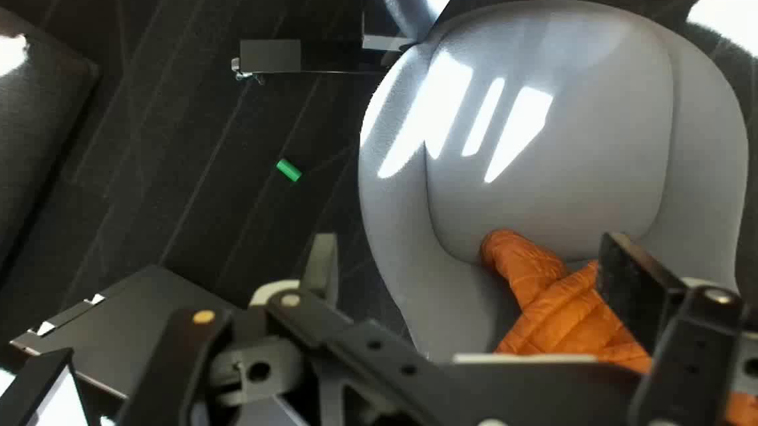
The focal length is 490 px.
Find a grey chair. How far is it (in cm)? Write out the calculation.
Location: (568, 120)
Edges: (361, 208), (742, 116)
Apparent span = sqrt((742 - 361)^2 + (208 - 116)^2) = 392 px
Actual span: about 70.4 cm
Distance = focal length * actual span / apparent span = 490 * 70.4 / 392 = 88.0 cm
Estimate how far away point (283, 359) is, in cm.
11.5
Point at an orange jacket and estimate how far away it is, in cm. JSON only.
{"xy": [562, 300], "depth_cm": 69.9}
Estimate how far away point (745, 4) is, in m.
1.24
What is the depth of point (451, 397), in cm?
7.5
